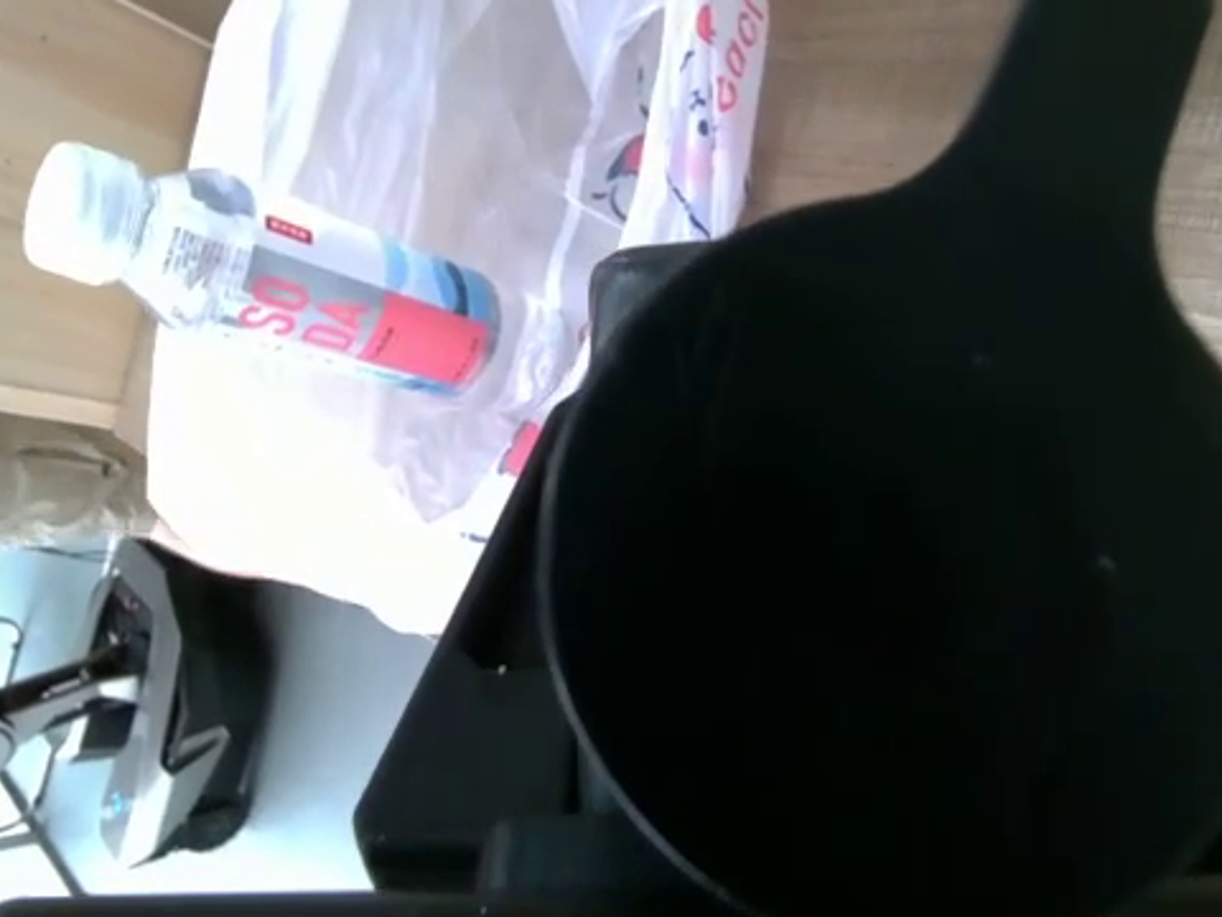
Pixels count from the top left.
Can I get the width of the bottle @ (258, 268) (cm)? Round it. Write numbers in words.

five centimetres

